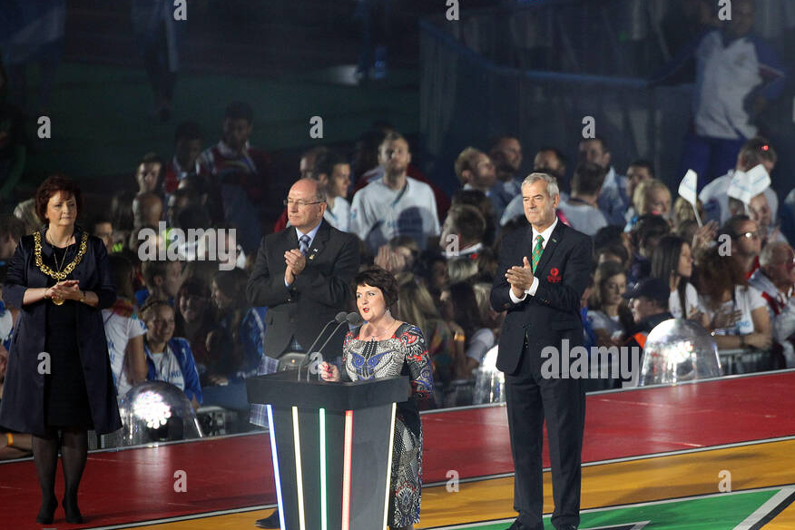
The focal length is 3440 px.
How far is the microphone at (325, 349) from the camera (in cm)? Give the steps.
Edges: (355, 312), (310, 377)
Physical size across the view: about 33.5 cm
Size in the image = sqrt((355 - 310)^2 + (377 - 312)^2) = 79 px
Distance = focal length * physical size / size in the image = 3440 * 33.5 / 79 = 1458.7 cm
